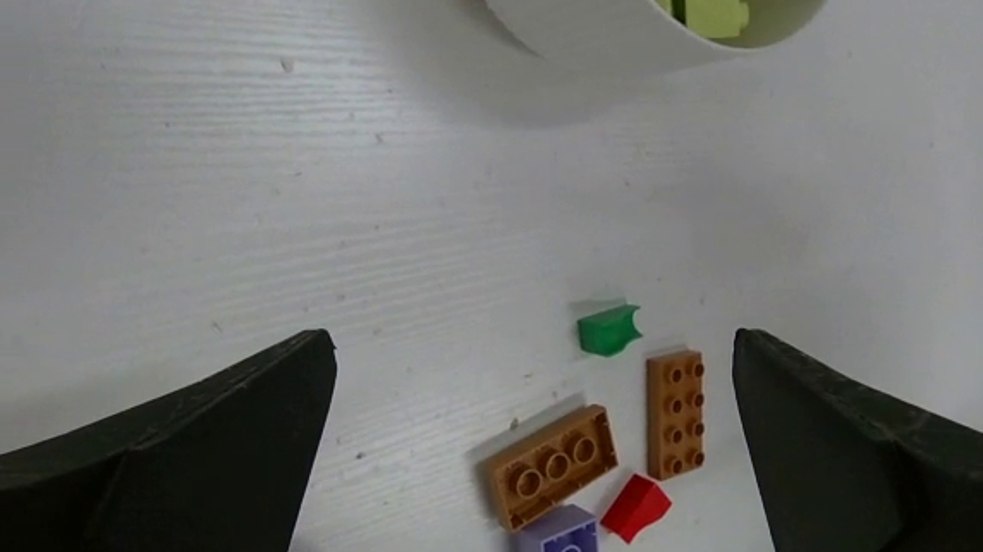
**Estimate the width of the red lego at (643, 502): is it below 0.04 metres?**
Yes

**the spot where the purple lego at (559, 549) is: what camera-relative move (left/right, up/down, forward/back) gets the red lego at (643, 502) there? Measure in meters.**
0.042 metres to the left, 0.008 metres down, 0.036 metres back

